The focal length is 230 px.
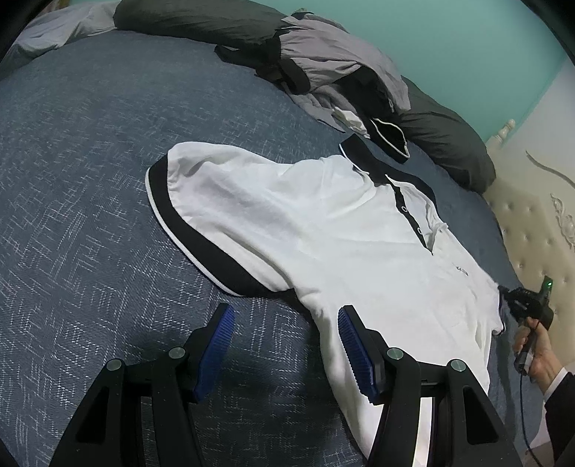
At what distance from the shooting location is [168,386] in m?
0.052

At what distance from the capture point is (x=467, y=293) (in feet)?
0.928

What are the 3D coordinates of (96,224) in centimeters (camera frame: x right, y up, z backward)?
(-12.9, 0.8, -11.4)

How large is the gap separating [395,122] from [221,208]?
575 millimetres

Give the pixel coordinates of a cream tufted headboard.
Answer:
(537, 232)

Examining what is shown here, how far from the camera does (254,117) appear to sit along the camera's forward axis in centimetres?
28.7

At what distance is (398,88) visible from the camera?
0.544 meters

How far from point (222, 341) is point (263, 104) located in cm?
35.3

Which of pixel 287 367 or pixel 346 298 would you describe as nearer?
pixel 287 367

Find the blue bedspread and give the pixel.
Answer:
[81, 217]

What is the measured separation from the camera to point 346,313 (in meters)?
0.103

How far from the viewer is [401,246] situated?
24.6cm

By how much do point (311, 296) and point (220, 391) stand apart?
85 mm

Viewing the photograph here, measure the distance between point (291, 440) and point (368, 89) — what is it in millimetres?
656

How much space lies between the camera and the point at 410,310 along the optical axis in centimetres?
19.9

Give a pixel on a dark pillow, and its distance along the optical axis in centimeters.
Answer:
(448,147), 74.0 centimeters

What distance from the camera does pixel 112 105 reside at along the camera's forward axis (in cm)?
18.5

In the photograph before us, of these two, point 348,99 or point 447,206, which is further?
point 447,206

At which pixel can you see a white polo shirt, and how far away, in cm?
[322, 225], 20.2 cm

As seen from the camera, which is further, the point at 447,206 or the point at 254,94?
the point at 447,206

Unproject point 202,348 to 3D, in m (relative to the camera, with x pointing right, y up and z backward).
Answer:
(-0.032, -0.042, -0.073)
